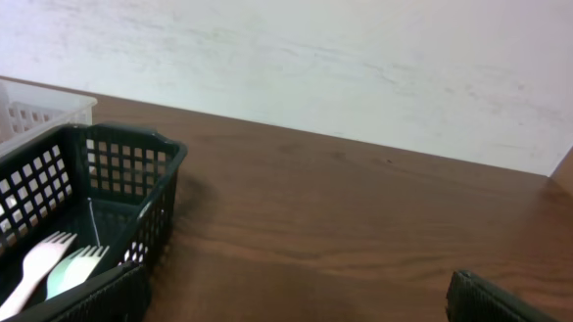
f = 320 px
How far is the white fork at (45, 254) from where the fingertips are, in inches?
It's 10.6 in.
Straight-line distance, gripper fingertips to the black basket at (84, 182), in inches?
approx 12.7 in
